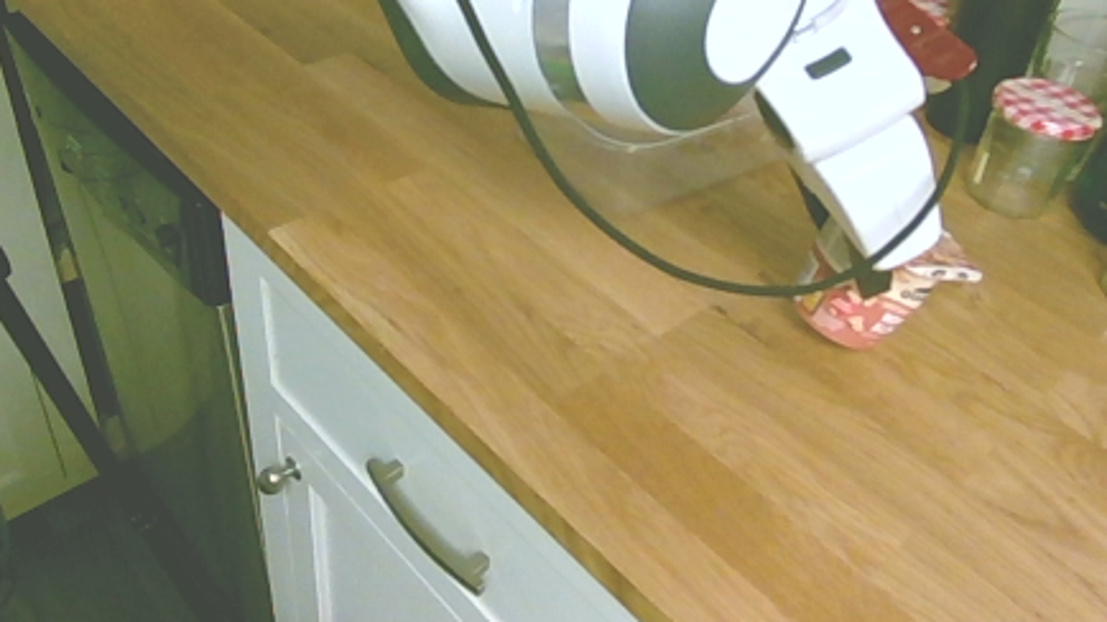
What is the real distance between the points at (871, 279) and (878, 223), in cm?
12.3
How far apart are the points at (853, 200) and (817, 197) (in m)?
0.17
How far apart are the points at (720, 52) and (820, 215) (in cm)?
28.8
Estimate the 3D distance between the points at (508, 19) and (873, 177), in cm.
18.3
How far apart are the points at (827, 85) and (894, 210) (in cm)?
6.9
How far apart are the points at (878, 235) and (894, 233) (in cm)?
0.8
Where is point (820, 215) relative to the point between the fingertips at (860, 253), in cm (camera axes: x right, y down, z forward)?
-2.2, -2.4, 1.2
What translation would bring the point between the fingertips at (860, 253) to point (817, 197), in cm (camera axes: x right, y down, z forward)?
-2.7, -3.5, 0.2
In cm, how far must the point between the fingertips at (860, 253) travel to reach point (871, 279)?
4.6
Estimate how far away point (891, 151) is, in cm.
45.6
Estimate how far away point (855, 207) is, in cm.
46.4
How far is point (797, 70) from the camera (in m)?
0.46
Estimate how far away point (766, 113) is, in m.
0.48
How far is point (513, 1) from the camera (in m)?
0.40
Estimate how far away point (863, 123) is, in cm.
44.5
